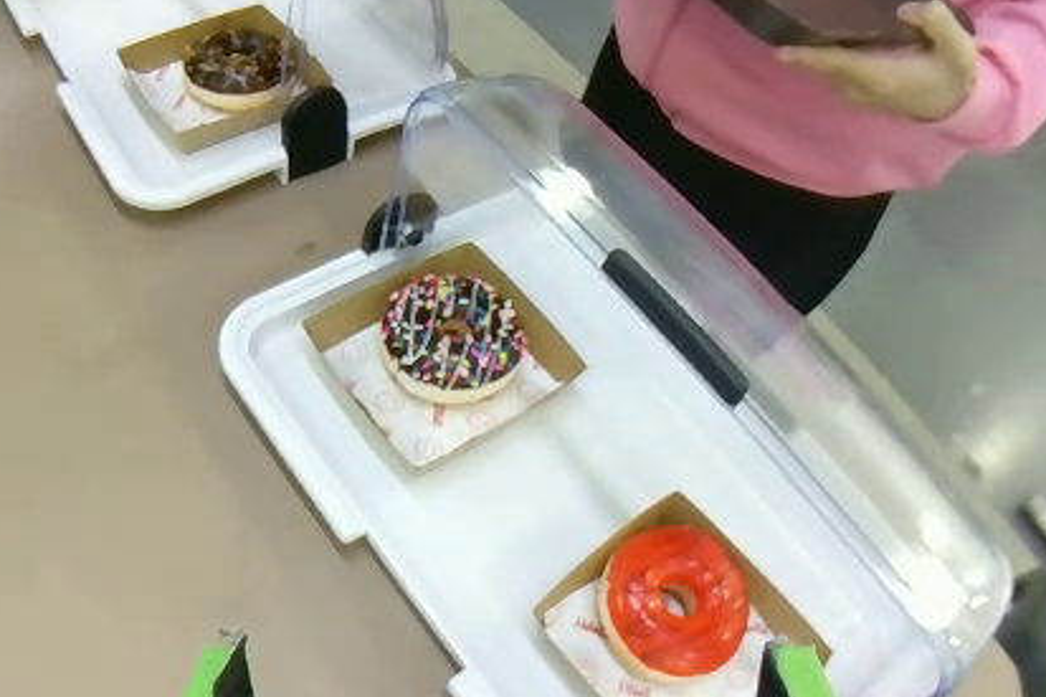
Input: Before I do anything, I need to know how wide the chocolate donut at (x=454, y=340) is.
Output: Approx. 0.093 meters.
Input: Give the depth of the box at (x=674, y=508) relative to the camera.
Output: Approx. 0.556 meters.
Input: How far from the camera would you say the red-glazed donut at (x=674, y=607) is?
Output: Approx. 0.525 meters.
